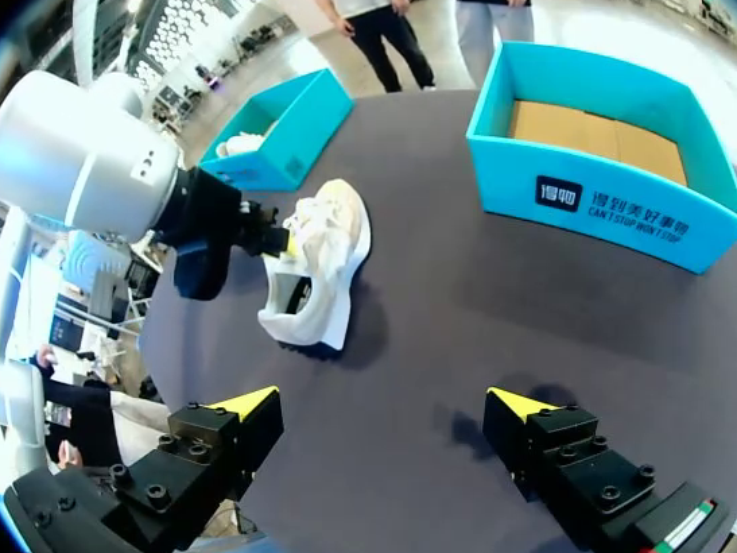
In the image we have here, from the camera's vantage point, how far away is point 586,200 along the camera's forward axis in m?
0.244

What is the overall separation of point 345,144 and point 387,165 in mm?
152

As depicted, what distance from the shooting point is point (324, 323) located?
37.0cm

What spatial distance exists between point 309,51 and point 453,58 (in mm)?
3094

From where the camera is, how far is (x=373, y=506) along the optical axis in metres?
0.285

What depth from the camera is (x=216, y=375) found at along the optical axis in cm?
50.9

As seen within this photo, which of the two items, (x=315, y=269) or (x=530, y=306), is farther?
(x=315, y=269)

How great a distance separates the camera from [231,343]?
1.703ft

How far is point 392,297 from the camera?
1.294 feet

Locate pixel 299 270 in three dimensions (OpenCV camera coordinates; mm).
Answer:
(-90, -8, 365)

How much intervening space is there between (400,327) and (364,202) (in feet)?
0.773

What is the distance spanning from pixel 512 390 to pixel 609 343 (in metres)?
0.136

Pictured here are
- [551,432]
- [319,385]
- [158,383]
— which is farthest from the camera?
[158,383]

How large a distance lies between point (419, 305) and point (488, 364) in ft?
0.395

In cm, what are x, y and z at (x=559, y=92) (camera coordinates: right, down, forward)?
(34.1, -34.5, 34.7)

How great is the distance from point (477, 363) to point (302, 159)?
0.538m

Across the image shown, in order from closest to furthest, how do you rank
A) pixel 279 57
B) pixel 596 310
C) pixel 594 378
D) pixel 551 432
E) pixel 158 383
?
pixel 551 432 → pixel 594 378 → pixel 596 310 → pixel 158 383 → pixel 279 57

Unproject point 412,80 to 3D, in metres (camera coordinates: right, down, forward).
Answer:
(0.356, -1.706, 2.010)

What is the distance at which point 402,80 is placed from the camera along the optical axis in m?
2.072

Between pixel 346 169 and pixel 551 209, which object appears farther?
pixel 346 169

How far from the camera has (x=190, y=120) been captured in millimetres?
5446

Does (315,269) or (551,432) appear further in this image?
(315,269)

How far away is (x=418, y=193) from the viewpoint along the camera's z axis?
0.446m
